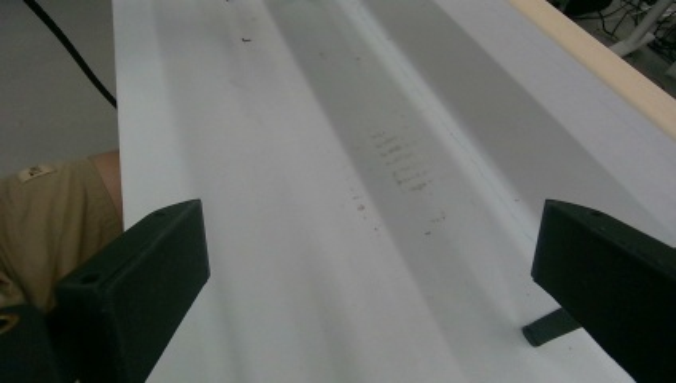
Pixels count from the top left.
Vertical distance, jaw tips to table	14.7cm
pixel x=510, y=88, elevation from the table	0.0cm
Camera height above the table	24.3cm
